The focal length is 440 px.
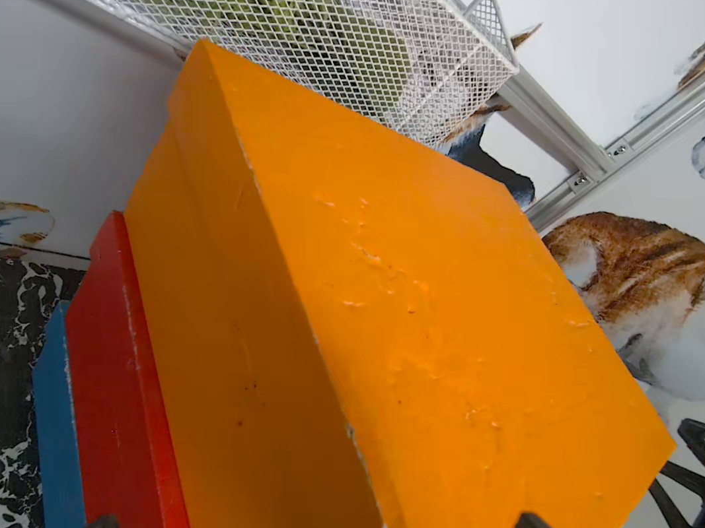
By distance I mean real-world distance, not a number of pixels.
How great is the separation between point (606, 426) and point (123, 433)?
0.267 metres

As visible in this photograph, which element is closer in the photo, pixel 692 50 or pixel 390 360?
pixel 390 360

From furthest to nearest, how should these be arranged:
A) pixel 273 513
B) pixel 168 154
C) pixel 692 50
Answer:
pixel 692 50
pixel 168 154
pixel 273 513

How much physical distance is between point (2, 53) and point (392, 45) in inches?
12.24

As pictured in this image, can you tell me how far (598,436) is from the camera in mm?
243

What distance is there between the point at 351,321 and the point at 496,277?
143 millimetres

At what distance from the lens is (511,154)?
0.644 metres

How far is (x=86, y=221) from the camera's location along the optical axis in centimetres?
48.9

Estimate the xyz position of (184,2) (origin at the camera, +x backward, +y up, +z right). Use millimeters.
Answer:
(-231, 127, -88)

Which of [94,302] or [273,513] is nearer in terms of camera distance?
[273,513]

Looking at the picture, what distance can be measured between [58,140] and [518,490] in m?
0.464

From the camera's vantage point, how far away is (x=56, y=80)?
0.372m

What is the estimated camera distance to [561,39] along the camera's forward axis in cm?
51.6

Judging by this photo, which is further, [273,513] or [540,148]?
[540,148]

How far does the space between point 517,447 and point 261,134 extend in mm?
162

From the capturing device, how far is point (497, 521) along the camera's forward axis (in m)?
0.149

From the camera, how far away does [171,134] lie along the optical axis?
0.221m

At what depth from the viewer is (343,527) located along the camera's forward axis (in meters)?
0.126

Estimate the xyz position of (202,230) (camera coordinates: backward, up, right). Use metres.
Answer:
(-0.194, 0.014, -0.067)

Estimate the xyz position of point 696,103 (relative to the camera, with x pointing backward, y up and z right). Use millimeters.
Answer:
(-632, 197, 451)

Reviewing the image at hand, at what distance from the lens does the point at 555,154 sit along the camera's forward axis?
672 mm

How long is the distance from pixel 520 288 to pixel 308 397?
19.4cm

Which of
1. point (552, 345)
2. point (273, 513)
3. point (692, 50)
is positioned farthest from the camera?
point (692, 50)
